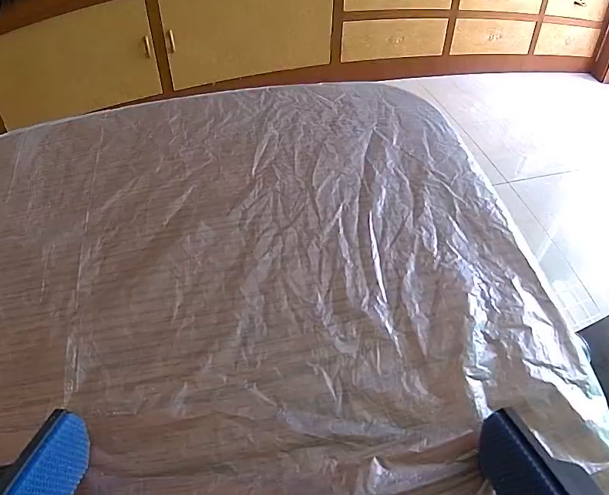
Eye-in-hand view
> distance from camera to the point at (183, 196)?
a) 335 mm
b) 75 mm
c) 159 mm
c
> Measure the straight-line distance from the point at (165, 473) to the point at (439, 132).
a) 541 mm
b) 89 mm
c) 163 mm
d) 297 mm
c
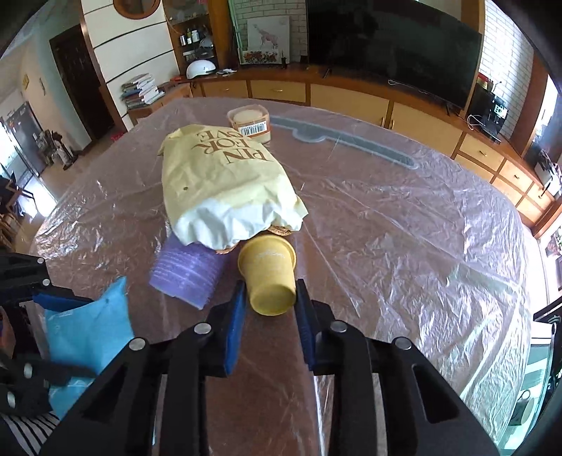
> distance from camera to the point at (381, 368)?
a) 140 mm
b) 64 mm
b
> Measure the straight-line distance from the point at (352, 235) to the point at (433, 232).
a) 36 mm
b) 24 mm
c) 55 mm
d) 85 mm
d
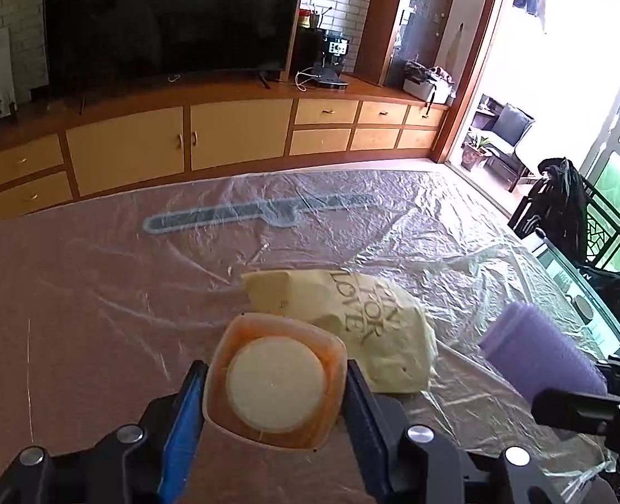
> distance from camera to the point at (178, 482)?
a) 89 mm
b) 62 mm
b
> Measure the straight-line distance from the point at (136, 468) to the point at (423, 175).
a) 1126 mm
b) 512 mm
b
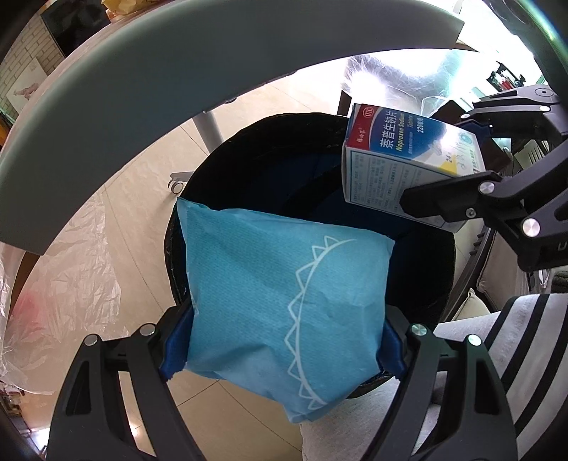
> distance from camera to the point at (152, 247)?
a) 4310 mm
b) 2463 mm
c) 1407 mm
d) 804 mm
d
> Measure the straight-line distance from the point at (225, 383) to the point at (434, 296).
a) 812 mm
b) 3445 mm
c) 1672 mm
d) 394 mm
a
